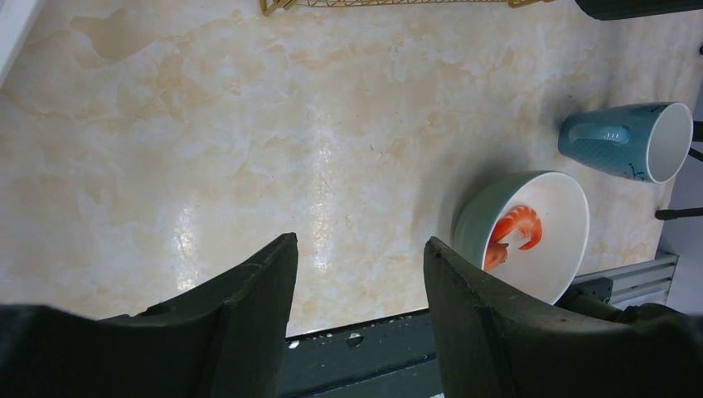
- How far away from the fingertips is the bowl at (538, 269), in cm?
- 33.6 cm
